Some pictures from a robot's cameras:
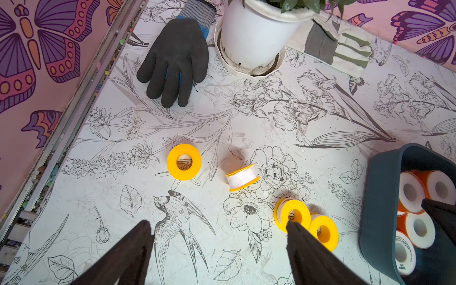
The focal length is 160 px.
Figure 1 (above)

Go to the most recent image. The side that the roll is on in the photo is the right.
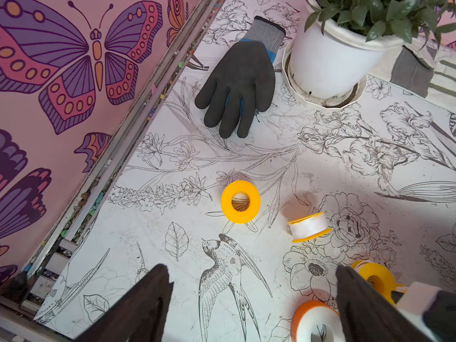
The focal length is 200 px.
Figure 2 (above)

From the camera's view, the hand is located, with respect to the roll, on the left.
